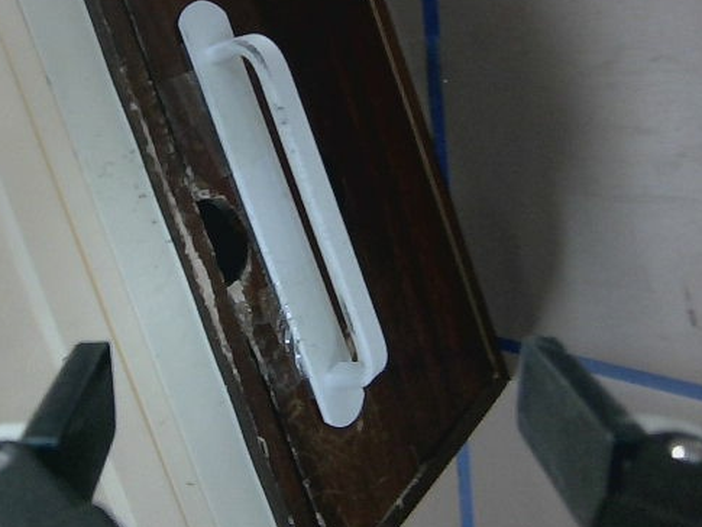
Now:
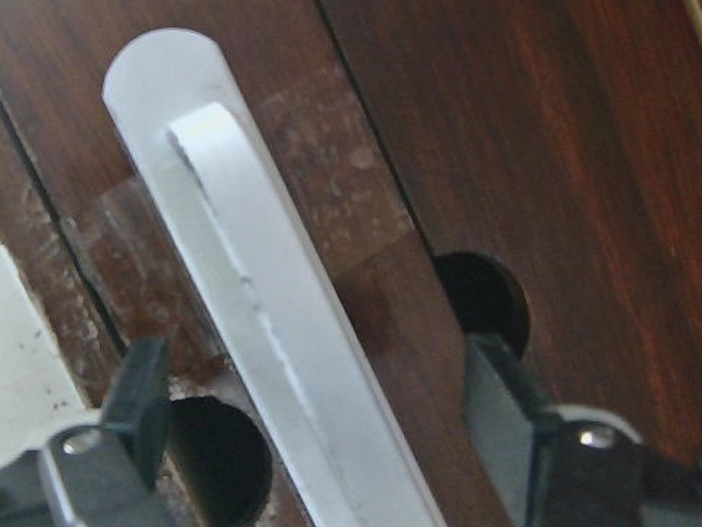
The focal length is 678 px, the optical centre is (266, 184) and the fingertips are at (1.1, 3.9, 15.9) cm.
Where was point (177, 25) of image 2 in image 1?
[209, 0]
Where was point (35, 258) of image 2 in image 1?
[145, 102]
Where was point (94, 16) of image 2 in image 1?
out of view
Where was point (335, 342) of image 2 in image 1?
[312, 144]
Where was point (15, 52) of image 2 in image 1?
out of view
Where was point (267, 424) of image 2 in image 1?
[249, 216]
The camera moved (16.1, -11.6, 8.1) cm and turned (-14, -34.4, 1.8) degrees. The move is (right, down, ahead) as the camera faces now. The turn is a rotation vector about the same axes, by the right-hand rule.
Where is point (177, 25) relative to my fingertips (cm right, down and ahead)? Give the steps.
In image 1: (209, 0)
Lens distortion: small
With the camera's turn undone = (209, 0) rotated by (14, 34.4, -1.8) degrees = (662, -251)
Shift in x = 662 − 177 = 485 px
Pixels from centre = 662 − 266 = 396 px
Depth = (focal length × move right − pixels from centre × move ahead) ÷ shift = (678 × 16.1 − 396 × 8.1) ÷ 485 = (10915.8 − 3207.6) ÷ 485 = 7708.2 ÷ 485 = 15.9 cm
Right of the camera = (x − centre x) × depth ÷ focal length = (177 − 266) × 15.9 ÷ 678 = -2.1 cm
Down from the camera = (y − centre y) × depth ÷ focal length = (25 − 184) × 15.9 ÷ 678 = -3.7 cm
Offset = (right, down, depth) − fingertips = (-2.1, -3.7, 15.9) − (1.1, 3.9, 15.9) = (-3.2, -7.6, 0.0) cm
If I closed now, would that point be between the fingertips? no
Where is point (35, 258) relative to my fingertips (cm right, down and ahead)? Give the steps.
In image 1: (145, 102)
Lens distortion: small
With the camera's turn undone = (145, 102) rotated by (14, 34.4, -1.8) degrees = (574, -97)
Shift in x = 574 − 35 = 539 px
Pixels from centre = 574 − 266 = 308 px
Depth = (focal length × move right − pixels from centre × move ahead) ÷ shift = (678 × 16.1 − 308 × 8.1) ÷ 539 = (10915.8 − 2494.8) ÷ 539 = 8421 ÷ 539 = 15.6 cm
Right of the camera = (x − centre x) × depth ÷ focal length = (35 − 266) × 15.6 ÷ 678 = -5.3 cm
Down from the camera = (y − centre y) × depth ÷ focal length = (258 − 184) × 15.6 ÷ 678 = 1.7 cm
Offset = (right, down, depth) − fingertips = (-5.3, 1.7, 15.6) − (1.1, 3.9, 15.9) = (-6.4, -2.2, -0.3) cm
If I closed now, would that point be between the fingertips? no
